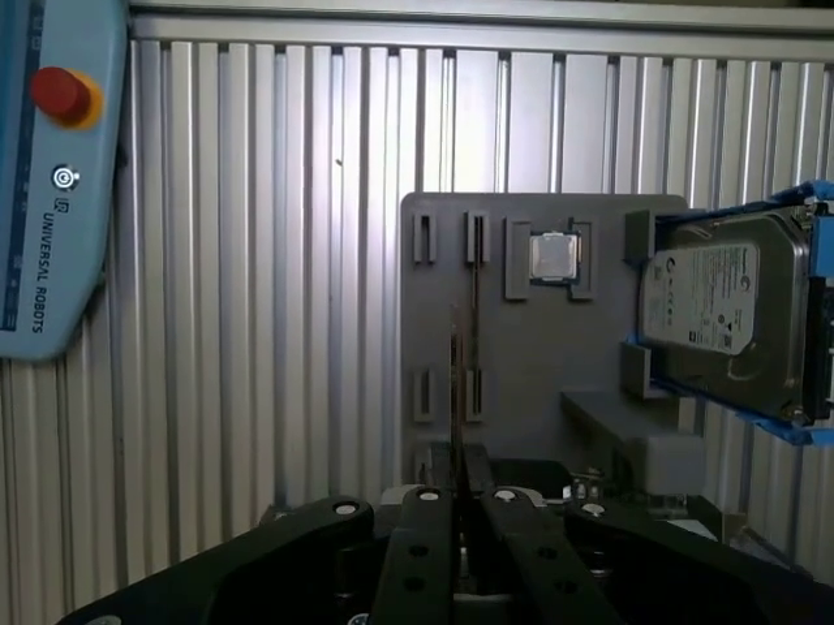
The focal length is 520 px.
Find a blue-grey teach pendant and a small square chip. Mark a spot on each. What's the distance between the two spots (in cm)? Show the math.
Blue-grey teach pendant: at (52, 171), depth ~ 32.8 cm
Small square chip: at (554, 255), depth ~ 35.8 cm
Offset in the image plane ~ 33.4 cm
Depth offset = 35.8 - 32.8 = 3.0 cm
Distance = sqrt(offset in the image plane**2 + depth offset**2) = sqrt(33.4**2 + 3.0**2) = 33.5 cm
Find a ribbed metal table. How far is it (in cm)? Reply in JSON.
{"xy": [262, 327], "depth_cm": 37.3}
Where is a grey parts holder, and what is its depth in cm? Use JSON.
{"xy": [521, 366], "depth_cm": 37.2}
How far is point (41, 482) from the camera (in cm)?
38.0
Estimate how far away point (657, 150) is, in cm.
37.1
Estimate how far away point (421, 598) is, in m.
0.079
